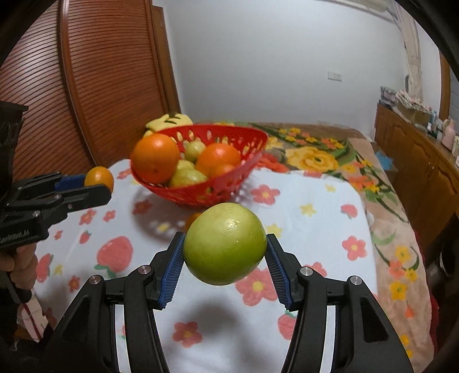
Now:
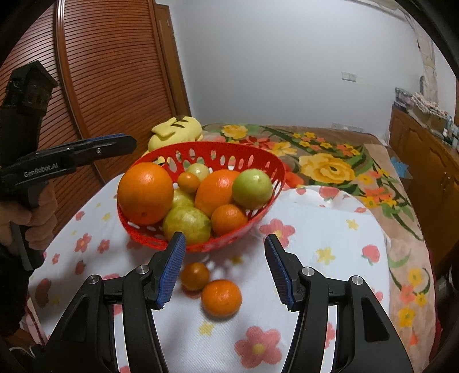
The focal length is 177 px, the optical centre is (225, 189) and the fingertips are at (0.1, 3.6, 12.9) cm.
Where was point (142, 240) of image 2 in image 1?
[154, 191]
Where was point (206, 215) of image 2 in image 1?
[206, 175]
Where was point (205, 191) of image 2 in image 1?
[203, 159]
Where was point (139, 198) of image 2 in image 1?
[153, 158]
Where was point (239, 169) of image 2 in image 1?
[232, 145]
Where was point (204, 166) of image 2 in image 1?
[201, 143]
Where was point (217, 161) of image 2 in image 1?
[212, 140]
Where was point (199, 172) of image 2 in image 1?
[198, 147]
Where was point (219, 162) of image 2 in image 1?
[214, 141]
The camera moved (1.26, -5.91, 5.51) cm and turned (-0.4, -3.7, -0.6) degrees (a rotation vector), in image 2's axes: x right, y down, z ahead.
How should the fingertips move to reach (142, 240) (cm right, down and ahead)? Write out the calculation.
In image 1: (154, 191)
Lens distortion: too large to triangulate
Depth ≈ 17.1 cm
Right of the camera ≈ -9.0 cm
Down from the camera ≈ 5.5 cm
Offset = (right, down, depth) − fingertips = (-9.0, 5.5, 17.1) − (0.1, 3.6, 12.9) = (-9.1, 1.9, 4.2) cm
Between the fingers? no
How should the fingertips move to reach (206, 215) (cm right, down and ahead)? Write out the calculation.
In image 1: (206, 175)
Lens distortion: small
Corrected for the turn = (206, 175) rotated by (0.4, 3.7, 0.6) degrees = (218, 174)
Shift in y = 174 − 215 = -41 px
Pixels from centre = 174 − 189 = -15 px
Depth = (focal length × move down − pixels from centre × move ahead) ÷ shift = (177 × (-5.91) − (-15) × 5.51) ÷ (-41) = (-1046.07 − (-82.65)) ÷ (-41) = -963.42 ÷ (-41) = 23.5 cm
Right of the camera = (x − centre x) × depth ÷ focal length = (206 − 225) × 23.5 ÷ 177 = -2.5 cm
Down from the camera = (y − centre y) × depth ÷ focal length = (215 − 189) × 23.5 ÷ 177 = 3.5 cm
Offset = (right, down, depth) − fingertips = (-2.5, 3.5, 23.5) − (0.1, 3.6, 12.9) = (-2.6, -0.1, 10.6) cm
Between the fingers? no
